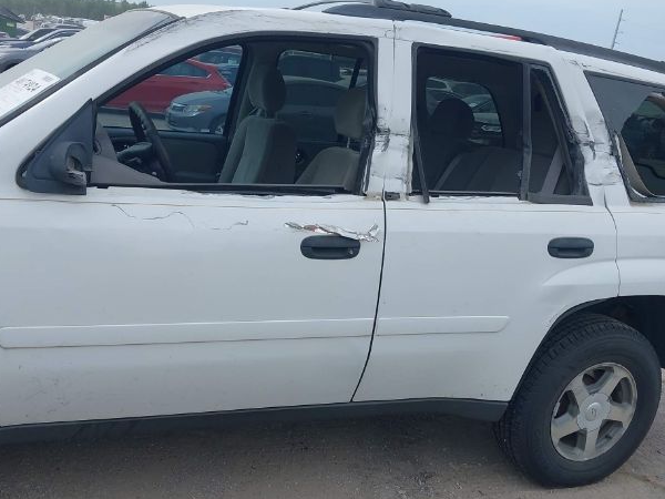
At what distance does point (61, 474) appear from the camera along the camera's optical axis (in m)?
3.39

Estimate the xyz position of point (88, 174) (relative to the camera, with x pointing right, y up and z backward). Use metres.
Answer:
(-0.81, 0.25, -2.71)

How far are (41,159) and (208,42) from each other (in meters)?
0.72

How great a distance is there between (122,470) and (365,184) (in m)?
1.60

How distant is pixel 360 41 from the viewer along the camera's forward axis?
3.13 meters

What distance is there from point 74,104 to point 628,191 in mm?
2268

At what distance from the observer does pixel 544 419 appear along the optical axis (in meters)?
3.55

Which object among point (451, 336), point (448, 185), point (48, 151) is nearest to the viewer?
point (48, 151)

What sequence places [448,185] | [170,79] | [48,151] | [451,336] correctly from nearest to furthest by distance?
[48,151], [451,336], [448,185], [170,79]

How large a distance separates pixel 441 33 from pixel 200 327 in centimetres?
148

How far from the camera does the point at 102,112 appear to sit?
13.7 feet

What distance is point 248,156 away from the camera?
12.7ft

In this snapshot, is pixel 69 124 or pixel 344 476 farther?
pixel 344 476

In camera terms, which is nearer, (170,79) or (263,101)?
(263,101)

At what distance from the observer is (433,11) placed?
11.4ft

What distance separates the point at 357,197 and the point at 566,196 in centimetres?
95

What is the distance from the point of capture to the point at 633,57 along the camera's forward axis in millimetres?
3876

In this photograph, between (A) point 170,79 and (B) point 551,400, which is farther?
(A) point 170,79

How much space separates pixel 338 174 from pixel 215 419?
3.48ft

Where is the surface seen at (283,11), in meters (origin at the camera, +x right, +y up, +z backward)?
(-0.19, 0.89, -3.09)

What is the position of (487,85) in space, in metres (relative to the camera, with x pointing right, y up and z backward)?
(0.75, 0.79, -4.01)

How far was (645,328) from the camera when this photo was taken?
13.1ft

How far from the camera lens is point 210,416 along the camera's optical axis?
305 cm
